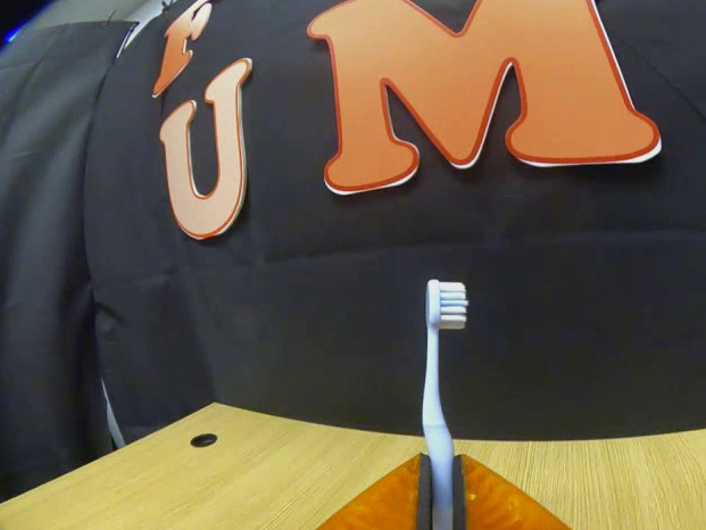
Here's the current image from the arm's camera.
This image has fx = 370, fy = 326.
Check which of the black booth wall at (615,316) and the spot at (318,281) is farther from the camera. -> the spot at (318,281)
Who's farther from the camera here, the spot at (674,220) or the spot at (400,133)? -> the spot at (400,133)
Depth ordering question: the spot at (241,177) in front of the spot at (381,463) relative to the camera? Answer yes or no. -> no
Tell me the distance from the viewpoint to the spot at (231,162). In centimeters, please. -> 56.4 cm
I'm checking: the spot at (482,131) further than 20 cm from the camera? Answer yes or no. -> yes
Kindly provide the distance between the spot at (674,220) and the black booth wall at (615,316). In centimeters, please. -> 13.8 cm
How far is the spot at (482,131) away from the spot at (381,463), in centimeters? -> 46.4 cm
